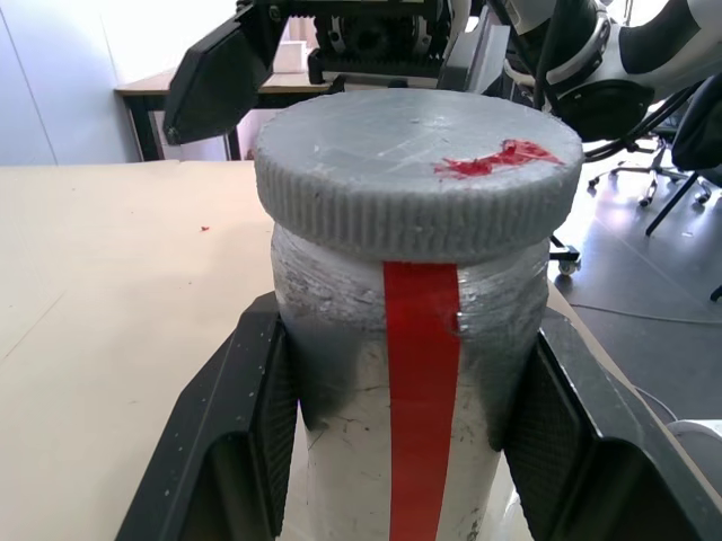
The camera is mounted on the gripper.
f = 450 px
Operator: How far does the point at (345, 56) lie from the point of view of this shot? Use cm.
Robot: The point at (345, 56) sits about 17.2 centimeters away.
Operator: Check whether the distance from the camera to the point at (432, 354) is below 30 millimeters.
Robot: Nope.
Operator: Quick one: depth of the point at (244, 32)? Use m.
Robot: The point at (244, 32) sits about 0.139 meters away.
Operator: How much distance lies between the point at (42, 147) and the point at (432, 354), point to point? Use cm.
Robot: They're about 100.6 centimeters apart.
